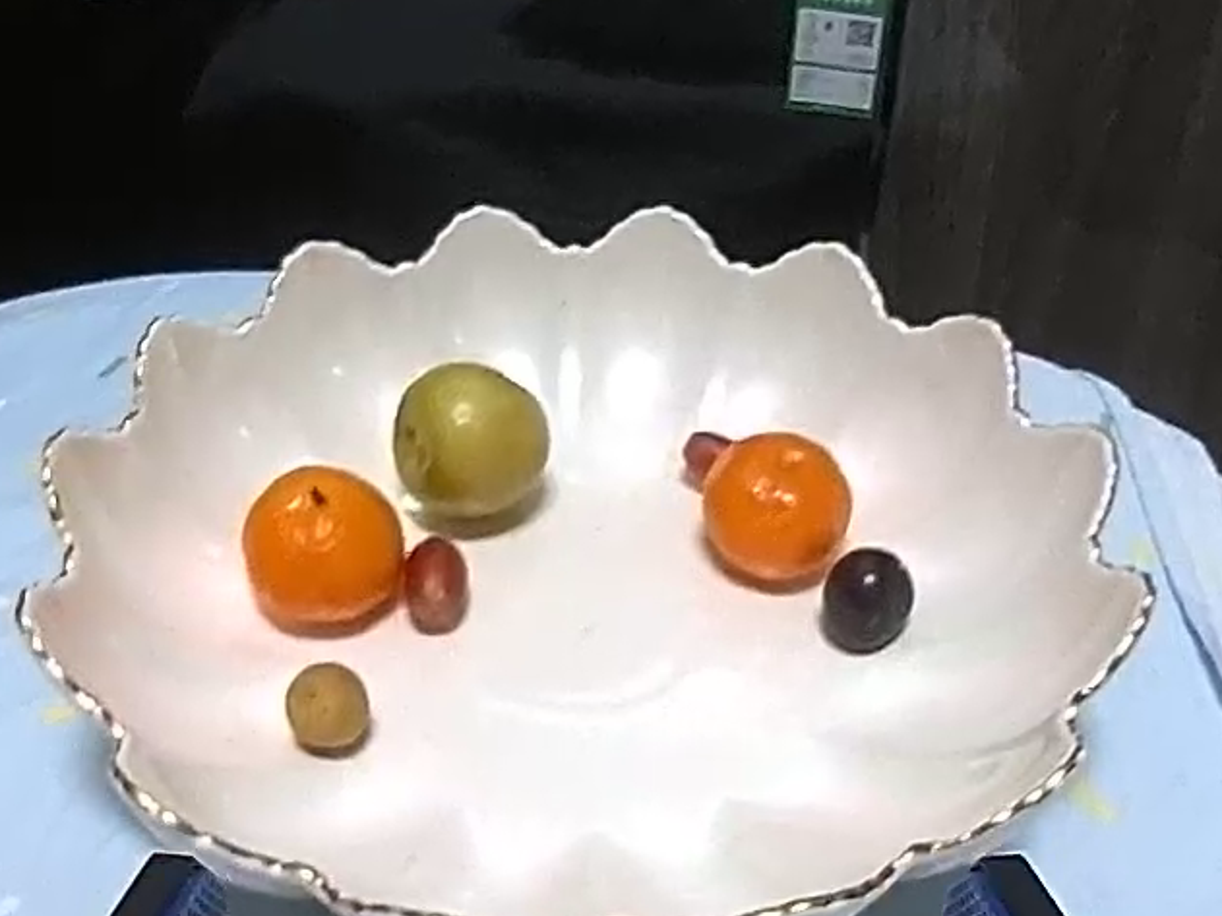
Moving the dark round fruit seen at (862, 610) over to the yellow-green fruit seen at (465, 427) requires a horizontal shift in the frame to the left.
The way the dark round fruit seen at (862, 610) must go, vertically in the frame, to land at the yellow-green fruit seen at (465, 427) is up.
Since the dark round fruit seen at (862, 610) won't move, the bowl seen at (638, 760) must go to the right in the image to meet it.
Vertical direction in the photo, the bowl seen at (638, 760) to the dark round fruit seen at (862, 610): up.
